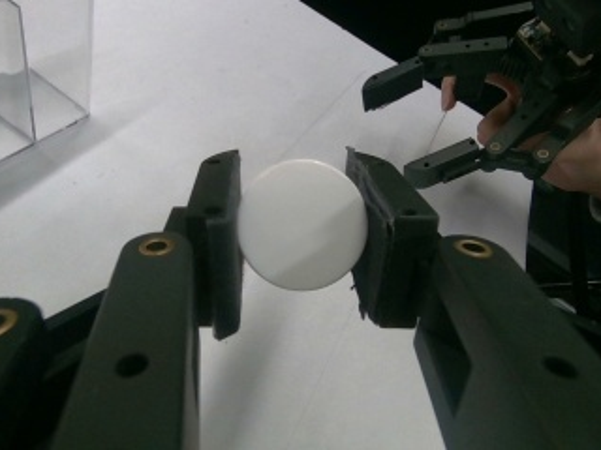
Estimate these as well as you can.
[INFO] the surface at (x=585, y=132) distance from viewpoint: 0.28 m
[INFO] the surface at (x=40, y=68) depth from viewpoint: 0.18 m
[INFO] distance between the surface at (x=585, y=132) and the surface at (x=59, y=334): 0.32 m
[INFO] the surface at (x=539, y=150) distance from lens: 0.23 m
